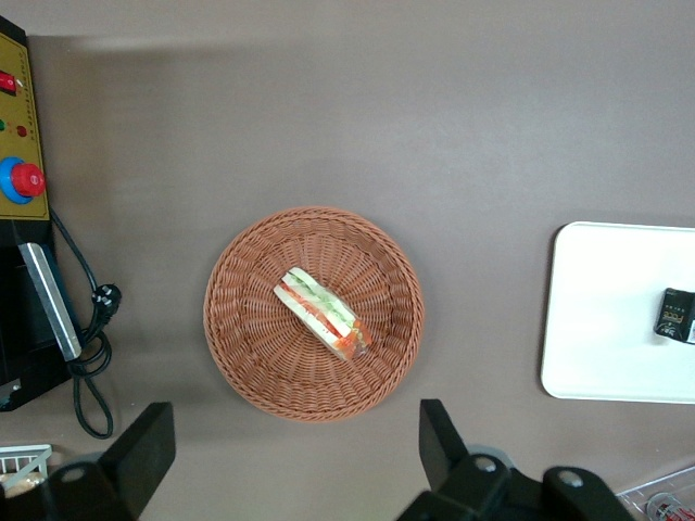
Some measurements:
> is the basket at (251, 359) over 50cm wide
No
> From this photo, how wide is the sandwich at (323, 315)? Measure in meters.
It measures about 0.050m.
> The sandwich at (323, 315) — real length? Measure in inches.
Probably 5.7in.
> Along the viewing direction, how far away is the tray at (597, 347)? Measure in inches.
I'd estimate 24.9in.
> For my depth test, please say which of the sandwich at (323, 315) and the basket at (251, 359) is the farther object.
I think the basket.
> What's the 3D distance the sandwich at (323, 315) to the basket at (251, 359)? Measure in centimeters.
Best guess: 15.8cm.
